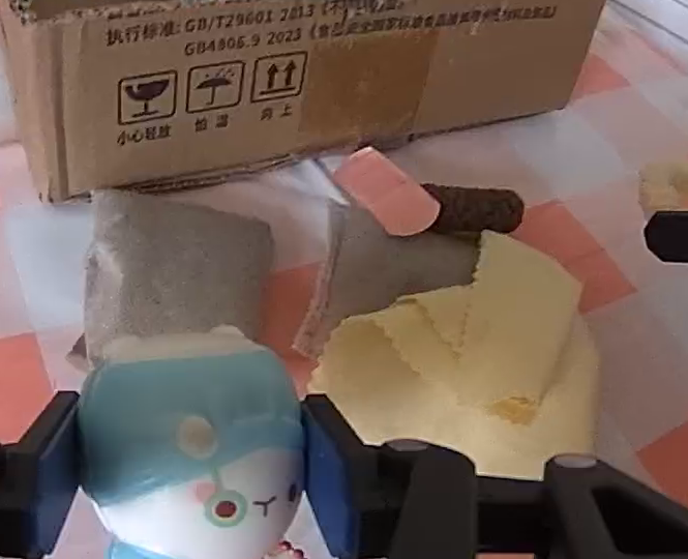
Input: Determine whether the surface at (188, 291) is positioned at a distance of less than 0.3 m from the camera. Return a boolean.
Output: True
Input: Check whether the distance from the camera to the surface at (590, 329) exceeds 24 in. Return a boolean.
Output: False
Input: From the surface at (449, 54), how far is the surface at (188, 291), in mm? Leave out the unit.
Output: 148
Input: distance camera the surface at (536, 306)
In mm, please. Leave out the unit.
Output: 238
